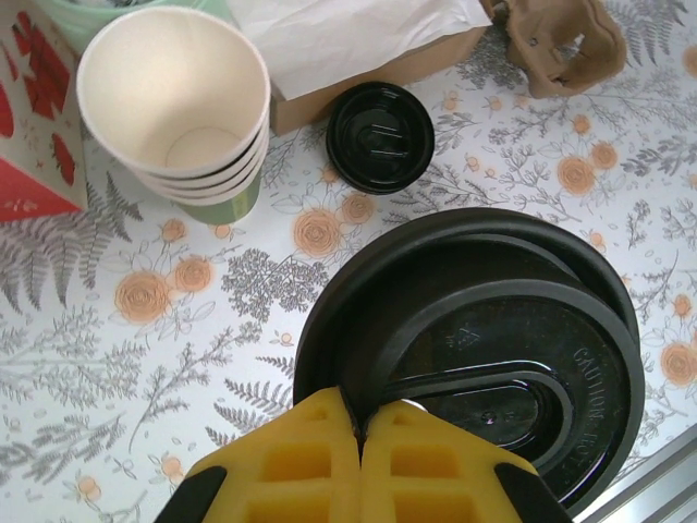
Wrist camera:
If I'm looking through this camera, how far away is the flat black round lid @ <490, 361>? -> 3.7in or so.
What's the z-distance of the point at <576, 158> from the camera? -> Maybe 16.4in.
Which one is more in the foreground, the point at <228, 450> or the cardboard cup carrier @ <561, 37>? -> Should be the point at <228, 450>.
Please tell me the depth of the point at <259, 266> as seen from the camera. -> The camera is 13.8in from the point at <259, 266>.
